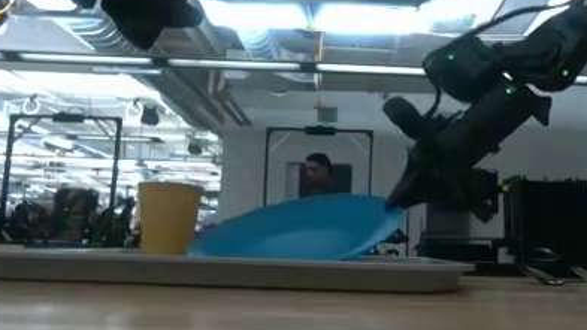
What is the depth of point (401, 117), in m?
0.527
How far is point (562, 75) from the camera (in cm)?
53.2
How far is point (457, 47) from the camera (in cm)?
59.1
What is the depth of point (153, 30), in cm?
46.1
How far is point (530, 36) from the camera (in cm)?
52.9
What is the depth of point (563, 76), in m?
0.537
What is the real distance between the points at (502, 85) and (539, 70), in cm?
4.3
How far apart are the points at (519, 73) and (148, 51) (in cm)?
41.6
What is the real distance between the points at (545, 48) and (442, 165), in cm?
16.5
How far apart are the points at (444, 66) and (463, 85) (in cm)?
3.8
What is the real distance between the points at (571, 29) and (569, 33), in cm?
0.5
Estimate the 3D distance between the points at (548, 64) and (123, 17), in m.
0.413
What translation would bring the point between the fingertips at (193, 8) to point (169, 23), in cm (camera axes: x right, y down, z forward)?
-2.5, 0.5, 1.8
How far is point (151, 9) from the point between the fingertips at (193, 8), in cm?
4.5
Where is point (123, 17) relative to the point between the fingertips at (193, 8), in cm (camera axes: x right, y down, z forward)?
-6.4, -0.2, 2.2
